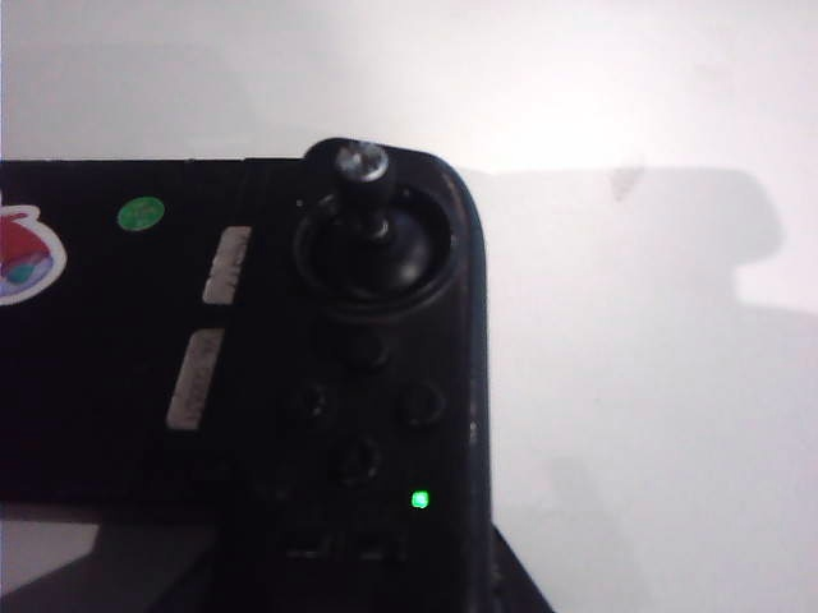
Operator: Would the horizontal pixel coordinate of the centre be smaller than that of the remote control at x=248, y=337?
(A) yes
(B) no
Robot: (B)
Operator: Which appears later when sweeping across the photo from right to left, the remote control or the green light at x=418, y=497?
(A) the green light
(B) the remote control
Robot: (B)
